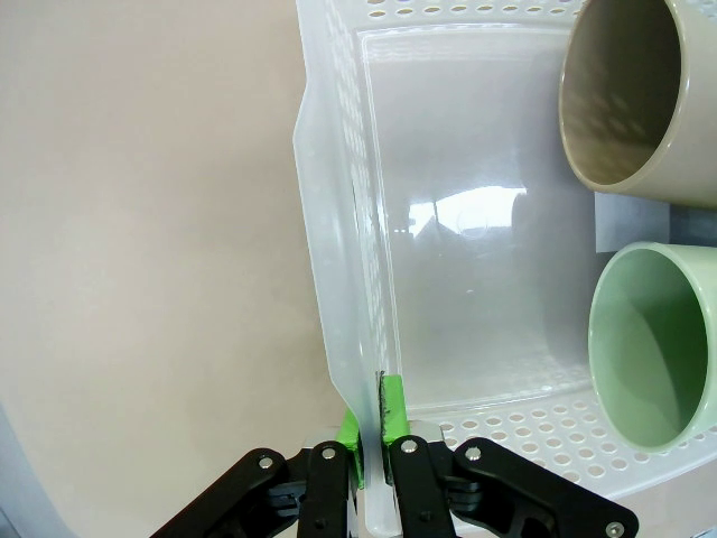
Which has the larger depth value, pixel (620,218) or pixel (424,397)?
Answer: Pixel (424,397).
